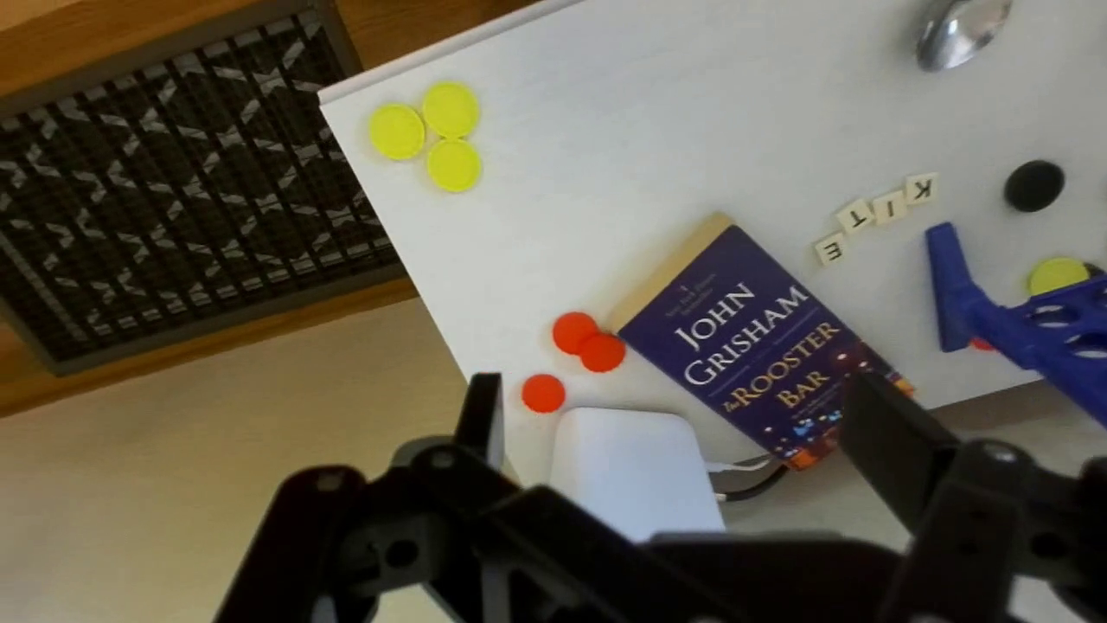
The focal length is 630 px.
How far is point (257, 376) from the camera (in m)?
1.098
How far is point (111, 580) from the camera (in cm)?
83.8
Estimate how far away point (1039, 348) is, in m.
0.349
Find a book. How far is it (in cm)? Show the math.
Position in the image: (735, 338)
Edges: (710, 406), (813, 294)
Size in pixels = √((813 − 710)² + (406 − 294)²) = 152 px
Physical size ≈ 10.2 cm
Distance from the camera = focal length × physical size / size in pixels = 630 × 10.2 / 152 = 42.3 cm
